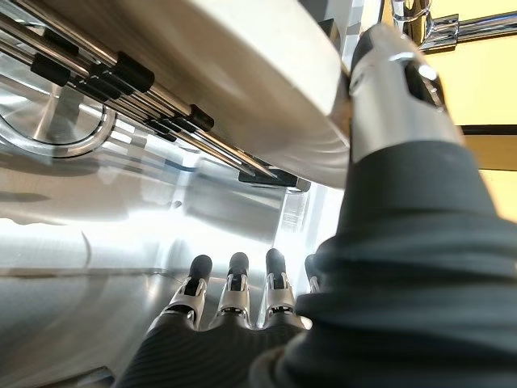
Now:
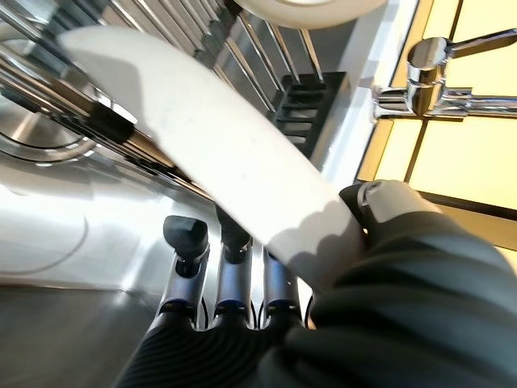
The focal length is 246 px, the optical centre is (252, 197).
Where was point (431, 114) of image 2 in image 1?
[424, 48]
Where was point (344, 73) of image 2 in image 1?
[332, 21]
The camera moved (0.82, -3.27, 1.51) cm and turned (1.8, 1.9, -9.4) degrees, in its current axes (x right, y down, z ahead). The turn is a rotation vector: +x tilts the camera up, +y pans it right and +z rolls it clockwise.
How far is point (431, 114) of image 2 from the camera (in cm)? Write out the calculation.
In image 1: (424, 48)
Lens distortion: small
Corrected for the turn = (424, 48) rotated by (-1.8, -1.9, 9.4) degrees = (430, 90)
Parallax in y = 90 - 114 = -24 px
Pixels from centre = 90 - 197 = -107 px
Depth = (focal length * move down - pixels from centre * move ahead) / parallax = (246 * (-3.27) - (-107) * 1.51) / (-24) = (-804.42 - (-161.57)) / (-24) = -642.85 / (-24) = 26.8 cm
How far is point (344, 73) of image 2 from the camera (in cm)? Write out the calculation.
In image 1: (332, 21)
Lens distortion: small
Corrected for the turn = (332, 21) rotated by (-1.8, -1.9, 9.4) degrees = (348, 49)
Parallax in y = 49 - 73 = -24 px
Pixels from centre = 49 - 197 = -148 px
Depth = (focal length * move down - pixels from centre * move ahead) / parallax = (246 * (-3.27) - (-148) * 1.51) / (-24) = (-804.42 - (-223.48)) / (-24) = -580.94 / (-24) = 24.2 cm
